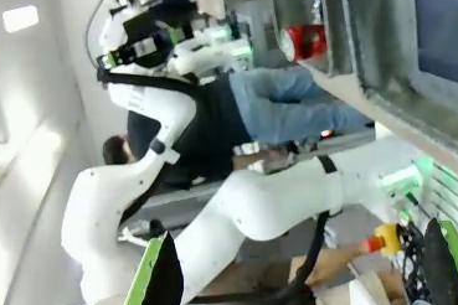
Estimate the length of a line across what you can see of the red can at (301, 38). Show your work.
Real size ≈ 4.8 cm
Edges: (300, 26), (305, 58)
Size in pixels = √((305 - 300)² + (58 - 26)²) = 32 px
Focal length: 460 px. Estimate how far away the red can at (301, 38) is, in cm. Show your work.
Depth = focal length × real size / size in pixels = 460 × 4.8 / 32 = 69.0 cm
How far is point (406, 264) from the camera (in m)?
1.00
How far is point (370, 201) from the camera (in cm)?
91.2
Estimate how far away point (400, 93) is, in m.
0.57
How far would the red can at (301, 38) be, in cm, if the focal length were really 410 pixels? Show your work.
Depth = focal length × real size / size in pixels = 410 × 4.8 / 32 = 61.5 cm
